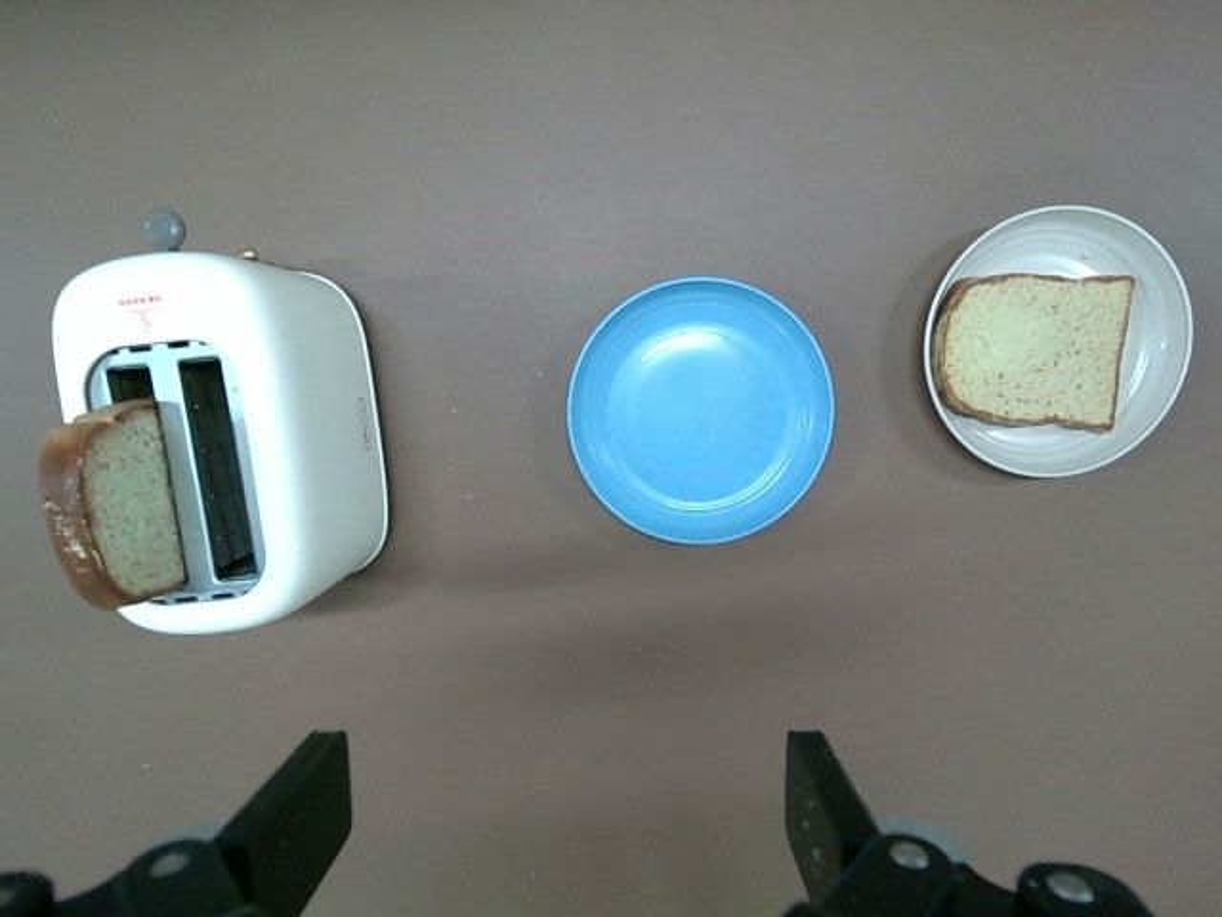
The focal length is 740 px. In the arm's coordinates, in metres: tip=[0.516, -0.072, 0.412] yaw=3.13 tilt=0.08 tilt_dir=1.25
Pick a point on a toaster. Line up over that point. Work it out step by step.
Toaster: at (304, 438)
Where the gripper would land: (616, 460)
Error right in the image ≈ -0.182 m
Error up in the image ≈ 0.037 m
Image right, in the arm's axes = (cos(yaw), sin(yaw)) = (cos(3.13), sin(3.13)) = (-1.000, 0.012)
Image up, in the arm's axes = (-sin(yaw), cos(yaw)) = (-0.012, -1.000)
Move = error right × image right + error up × image up = -0.182 × (-1.000, 0.012) + 0.037 × (-0.012, -1.000) = (0.182, -0.039) m
New position = tip + move = (0.516, -0.072) + (0.182, -0.039) = (0.698, -0.111) m
Distance to move = √(0.182² + (-0.039)²) = 0.186 m
Lined up already (within 0.02 m)? 0.186 ≥ 0.02, so no
